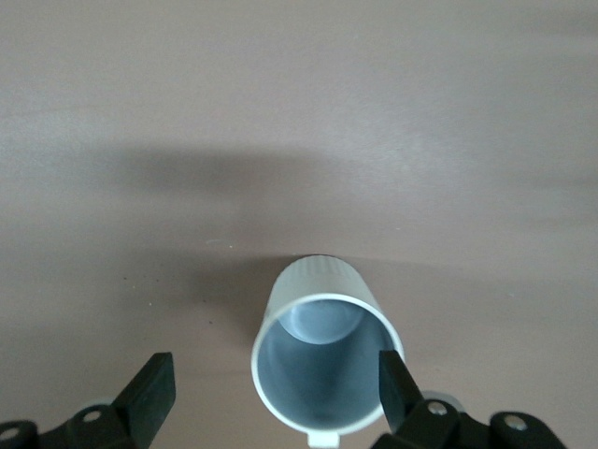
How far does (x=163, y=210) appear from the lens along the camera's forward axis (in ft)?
0.918

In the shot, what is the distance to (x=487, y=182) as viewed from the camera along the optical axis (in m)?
0.275

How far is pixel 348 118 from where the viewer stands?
0.267 metres

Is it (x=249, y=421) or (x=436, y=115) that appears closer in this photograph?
(x=436, y=115)

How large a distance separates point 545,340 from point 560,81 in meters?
0.205

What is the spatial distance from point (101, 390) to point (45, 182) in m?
0.180

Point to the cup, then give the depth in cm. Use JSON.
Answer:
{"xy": [323, 359], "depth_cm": 27.0}

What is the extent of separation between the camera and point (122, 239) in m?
0.284

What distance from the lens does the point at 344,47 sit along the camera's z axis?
0.258m

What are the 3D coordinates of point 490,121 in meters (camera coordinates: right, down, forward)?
(0.140, -0.078, 0.266)

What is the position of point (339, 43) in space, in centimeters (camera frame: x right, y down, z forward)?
(2.7, -13.0, 25.7)

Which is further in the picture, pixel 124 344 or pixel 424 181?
pixel 124 344

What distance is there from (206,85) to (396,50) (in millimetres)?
140

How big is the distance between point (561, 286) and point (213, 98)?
310 millimetres

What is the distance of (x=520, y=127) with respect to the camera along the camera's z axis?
0.876 feet

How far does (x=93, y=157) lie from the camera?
27.3 centimetres

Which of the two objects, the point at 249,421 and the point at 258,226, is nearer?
the point at 258,226

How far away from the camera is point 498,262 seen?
286 mm
